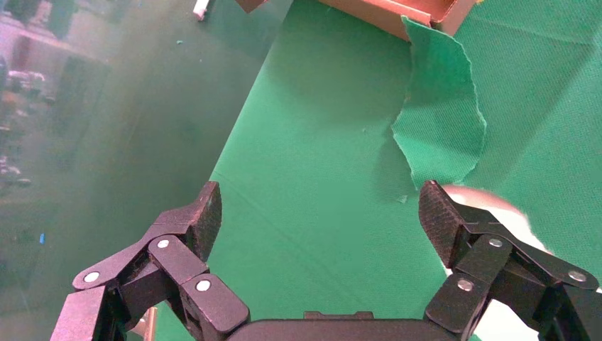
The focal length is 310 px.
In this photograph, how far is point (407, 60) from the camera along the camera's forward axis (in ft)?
0.832

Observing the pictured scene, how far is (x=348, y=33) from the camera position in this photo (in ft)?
0.920

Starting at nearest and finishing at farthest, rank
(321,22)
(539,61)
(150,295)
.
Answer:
(150,295)
(539,61)
(321,22)

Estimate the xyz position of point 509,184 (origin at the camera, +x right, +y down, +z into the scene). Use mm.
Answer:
(150, 7, 221)

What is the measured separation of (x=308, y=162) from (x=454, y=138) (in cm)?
12.7

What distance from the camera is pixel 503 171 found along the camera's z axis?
0.222 m

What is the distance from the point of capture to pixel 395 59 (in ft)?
0.849

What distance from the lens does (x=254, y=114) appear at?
33.4cm

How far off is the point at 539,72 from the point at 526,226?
0.108m

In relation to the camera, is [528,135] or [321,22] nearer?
[528,135]

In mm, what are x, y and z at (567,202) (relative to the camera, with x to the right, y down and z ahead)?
(177, 19, 204)

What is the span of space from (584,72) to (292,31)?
0.238 metres

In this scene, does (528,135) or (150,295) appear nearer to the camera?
(150,295)

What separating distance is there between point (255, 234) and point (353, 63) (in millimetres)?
196

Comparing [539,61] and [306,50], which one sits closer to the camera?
[539,61]

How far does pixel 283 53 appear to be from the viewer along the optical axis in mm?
317

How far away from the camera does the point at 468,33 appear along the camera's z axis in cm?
23.5

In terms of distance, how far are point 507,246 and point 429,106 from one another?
16.6 centimetres

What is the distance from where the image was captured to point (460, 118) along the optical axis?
0.232m

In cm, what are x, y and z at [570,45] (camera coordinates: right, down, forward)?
(18.0, -8.6, 20.5)

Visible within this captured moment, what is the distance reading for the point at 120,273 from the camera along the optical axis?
3.69 inches

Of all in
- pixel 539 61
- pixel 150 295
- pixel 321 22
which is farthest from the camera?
pixel 321 22

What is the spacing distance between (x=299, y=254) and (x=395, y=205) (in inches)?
3.99
